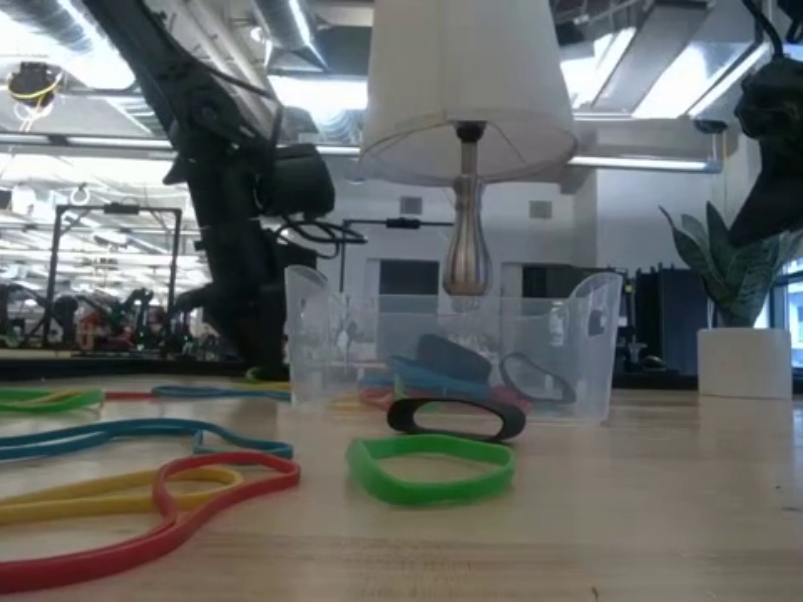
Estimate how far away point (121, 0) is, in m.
0.474
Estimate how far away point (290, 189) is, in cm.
54.1
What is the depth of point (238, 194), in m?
0.514
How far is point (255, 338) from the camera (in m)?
0.522
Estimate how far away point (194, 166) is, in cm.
50.0
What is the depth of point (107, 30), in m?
0.491
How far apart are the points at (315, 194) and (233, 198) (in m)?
0.082
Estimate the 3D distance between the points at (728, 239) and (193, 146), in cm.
47.3
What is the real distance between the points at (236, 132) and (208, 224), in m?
0.089
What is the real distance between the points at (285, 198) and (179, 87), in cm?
12.9
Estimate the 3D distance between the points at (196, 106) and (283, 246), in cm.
14.9
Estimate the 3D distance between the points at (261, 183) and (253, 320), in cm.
13.9
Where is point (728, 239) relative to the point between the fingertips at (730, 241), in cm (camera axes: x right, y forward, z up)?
-0.4, -0.4, 0.1
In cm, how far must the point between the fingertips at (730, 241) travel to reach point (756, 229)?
2.1
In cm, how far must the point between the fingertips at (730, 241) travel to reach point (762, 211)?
3.2
